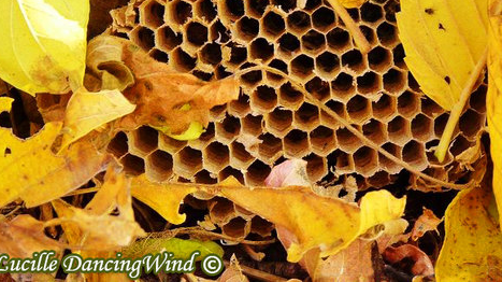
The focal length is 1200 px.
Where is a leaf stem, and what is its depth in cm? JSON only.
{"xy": [459, 109], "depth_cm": 23.5}
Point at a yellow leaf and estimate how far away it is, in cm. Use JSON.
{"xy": [91, 112], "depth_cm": 22.3}
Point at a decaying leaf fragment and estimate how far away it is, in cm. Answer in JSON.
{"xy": [159, 89], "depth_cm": 23.7}
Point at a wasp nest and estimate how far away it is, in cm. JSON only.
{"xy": [281, 101], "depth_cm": 24.3}
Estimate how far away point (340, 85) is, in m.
0.248
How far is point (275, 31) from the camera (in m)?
0.245
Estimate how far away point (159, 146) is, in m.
0.245
